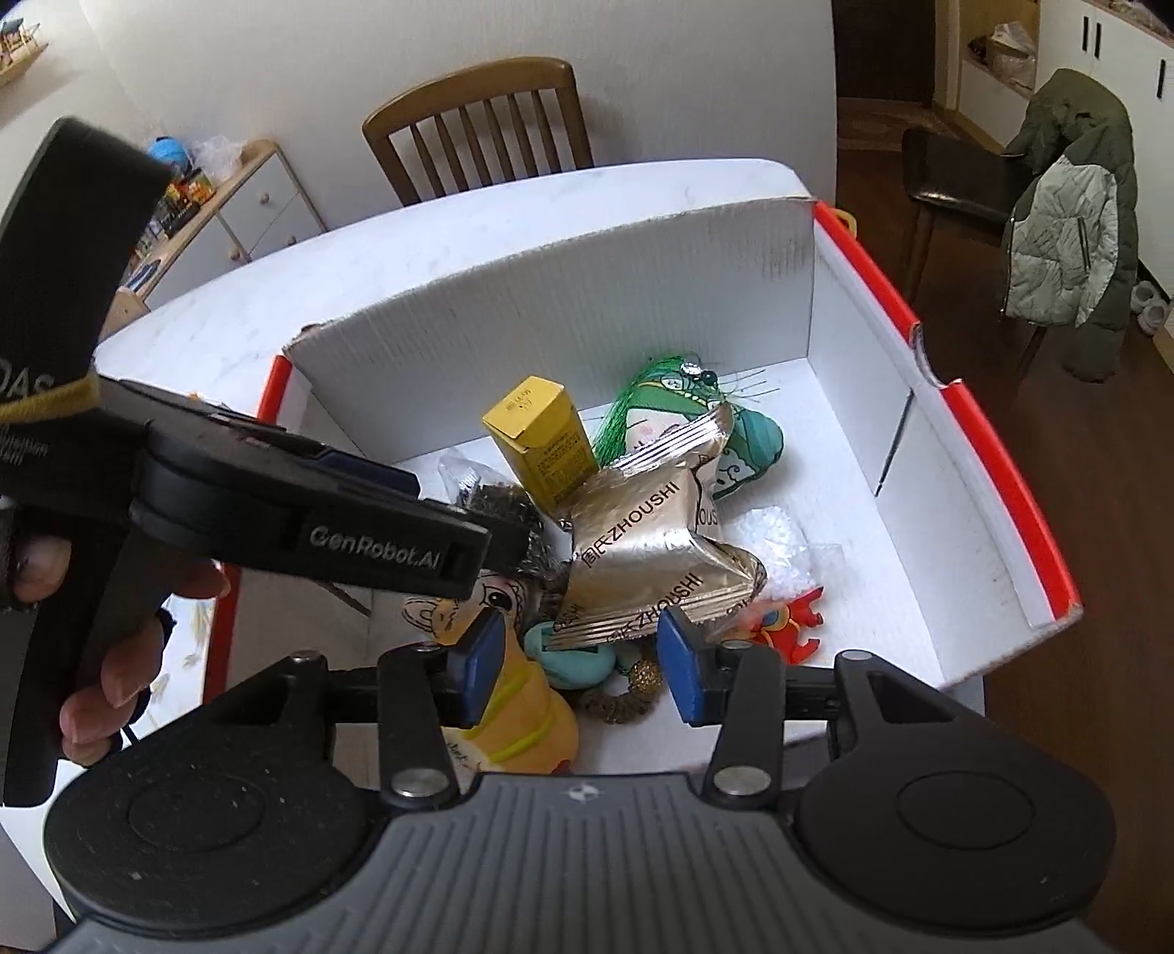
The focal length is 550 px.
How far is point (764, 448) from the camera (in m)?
0.243
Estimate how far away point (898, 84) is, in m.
1.852
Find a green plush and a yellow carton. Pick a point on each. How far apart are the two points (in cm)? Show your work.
Green plush: pixel (674, 389), depth ≈ 25.7 cm
Yellow carton: pixel (536, 425), depth ≈ 21.9 cm
Difference across the image ≈ 6.7 cm
Depth difference = 25.7 − 21.9 = 3.8 cm
Straight-line distance = √(difference across the image² + depth difference²) = √(6.7² + 3.8²) = 7.7 cm
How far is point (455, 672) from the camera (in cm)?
9.3
